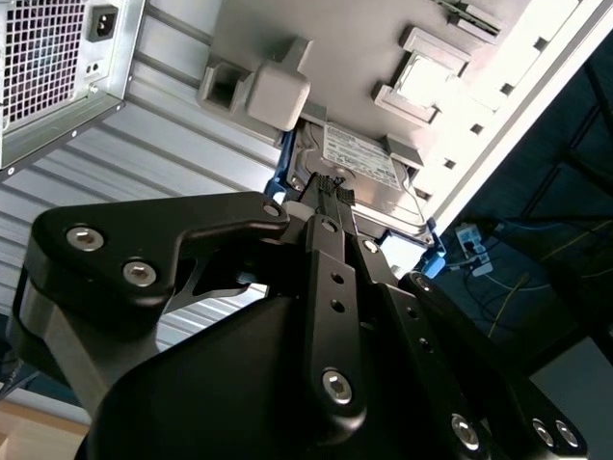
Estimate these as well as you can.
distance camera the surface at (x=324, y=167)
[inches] About 10 inches.
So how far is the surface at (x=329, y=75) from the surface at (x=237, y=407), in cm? They're about 31 centimeters apart.
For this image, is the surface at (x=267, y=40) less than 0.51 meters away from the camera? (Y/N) Y
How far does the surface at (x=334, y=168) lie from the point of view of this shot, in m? About 0.25 meters.
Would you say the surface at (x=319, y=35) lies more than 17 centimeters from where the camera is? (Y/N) Y
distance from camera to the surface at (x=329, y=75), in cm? Close to 32 centimeters.
